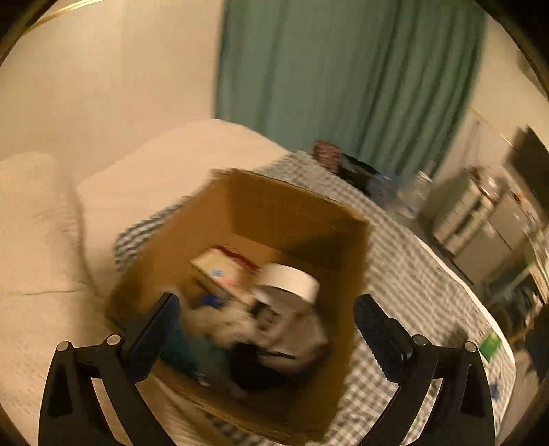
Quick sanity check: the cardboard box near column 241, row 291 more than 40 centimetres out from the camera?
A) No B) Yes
A) No
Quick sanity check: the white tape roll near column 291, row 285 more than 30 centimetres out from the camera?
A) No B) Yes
A) No
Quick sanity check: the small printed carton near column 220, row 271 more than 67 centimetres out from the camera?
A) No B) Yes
A) No
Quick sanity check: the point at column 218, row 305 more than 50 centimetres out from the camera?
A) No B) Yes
A) No
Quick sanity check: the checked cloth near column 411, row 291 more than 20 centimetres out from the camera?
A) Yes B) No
A) Yes
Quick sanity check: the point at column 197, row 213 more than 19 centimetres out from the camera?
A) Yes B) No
A) Yes
